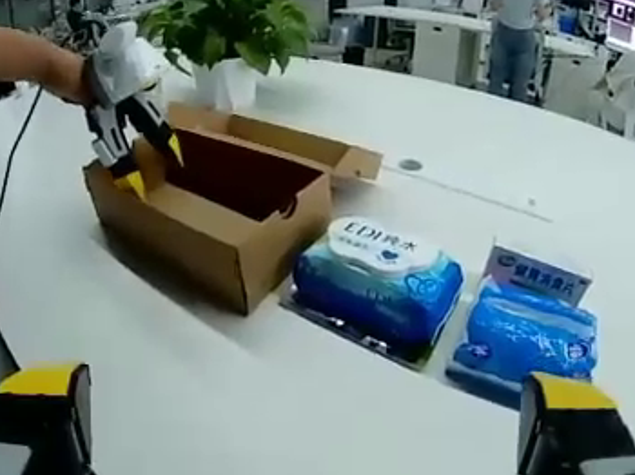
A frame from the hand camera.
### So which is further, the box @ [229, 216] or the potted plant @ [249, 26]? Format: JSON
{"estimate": "potted plant"}

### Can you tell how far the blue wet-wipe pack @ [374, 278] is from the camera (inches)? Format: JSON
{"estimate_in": 12.6}

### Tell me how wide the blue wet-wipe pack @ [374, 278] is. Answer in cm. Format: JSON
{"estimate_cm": 9.7}

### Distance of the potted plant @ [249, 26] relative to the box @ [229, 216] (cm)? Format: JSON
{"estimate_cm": 44.8}

